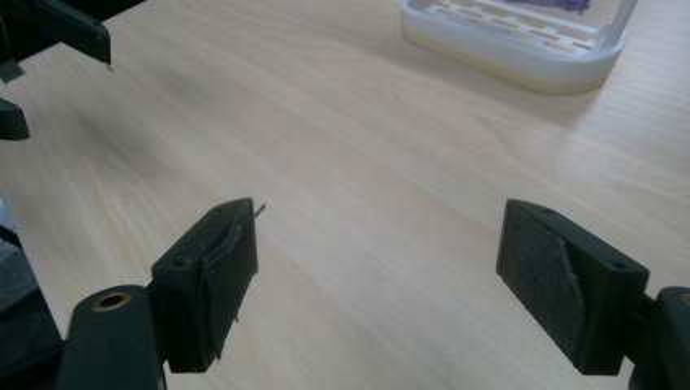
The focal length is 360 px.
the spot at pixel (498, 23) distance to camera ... 10.9 inches
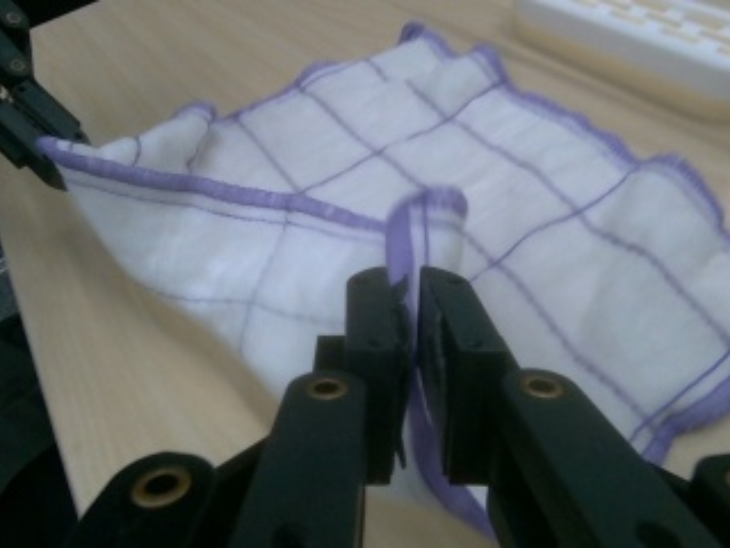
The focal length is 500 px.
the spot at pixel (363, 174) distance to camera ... 9.6 inches
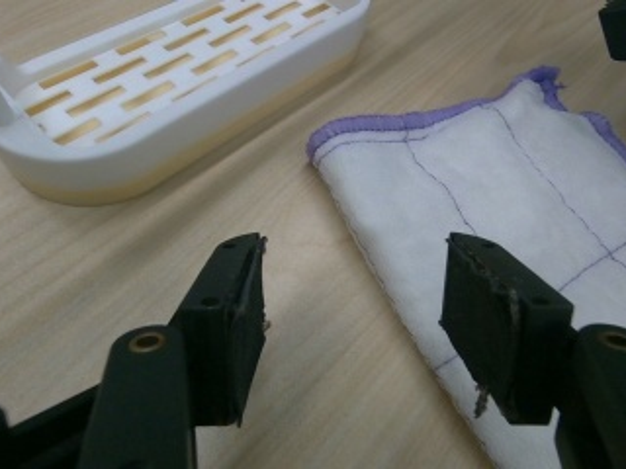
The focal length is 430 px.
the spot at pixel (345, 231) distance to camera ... 6.0 inches
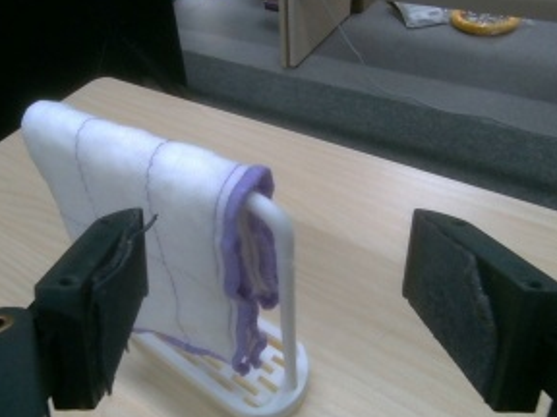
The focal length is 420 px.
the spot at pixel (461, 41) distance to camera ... 73.2 inches
